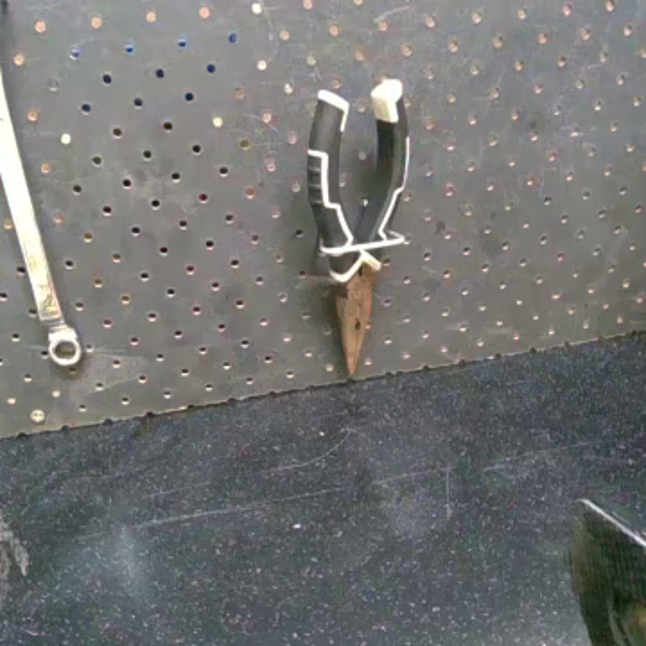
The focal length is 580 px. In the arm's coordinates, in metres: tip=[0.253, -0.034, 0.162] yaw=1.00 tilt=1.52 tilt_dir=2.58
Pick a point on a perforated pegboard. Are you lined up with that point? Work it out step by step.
Perforated pegboard: pixel (630, 198)
Going straight down, the gripper lands: below the image
Error right in the image ≈ 0.201 m
Error up in the image ≈ 0.300 m
Image right, in the arm's axes = (cos(yaw), sin(yaw)) = (cos(1.00), sin(1.00)) = (0.540, 0.841)
Image up, in the arm's axes = (-sin(yaw), cos(yaw)) = (-0.841, 0.540)
Move = error right × image right + error up × image up = 0.201 × (0.540, 0.841) + 0.300 × (-0.841, 0.540) = (-0.144, 0.331) m
New position = tip + move = (0.253, -0.034) + (-0.144, 0.331) = (0.109, 0.297) m
Distance to move = √((-0.144)² + 0.331²) = 0.361 m
Lined up (within 0.02 m)? 0.361 ≥ 0.02, so no
